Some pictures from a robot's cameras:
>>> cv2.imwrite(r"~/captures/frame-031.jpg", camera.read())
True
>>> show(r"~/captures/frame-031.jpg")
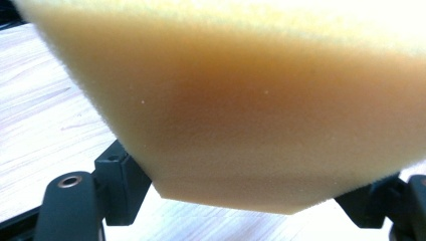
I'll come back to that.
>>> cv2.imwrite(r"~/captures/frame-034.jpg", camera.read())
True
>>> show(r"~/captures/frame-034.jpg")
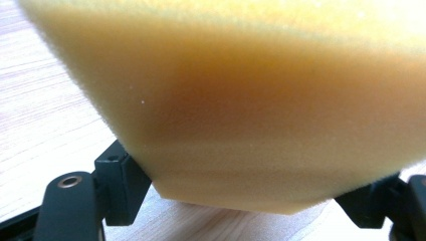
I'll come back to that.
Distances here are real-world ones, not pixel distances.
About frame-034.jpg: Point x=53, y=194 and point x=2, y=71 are 0.189m apart.
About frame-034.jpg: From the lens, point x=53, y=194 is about 0.059m away.
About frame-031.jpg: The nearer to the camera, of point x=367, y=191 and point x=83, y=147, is point x=367, y=191.
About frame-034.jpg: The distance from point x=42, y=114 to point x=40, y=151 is 0.032m.
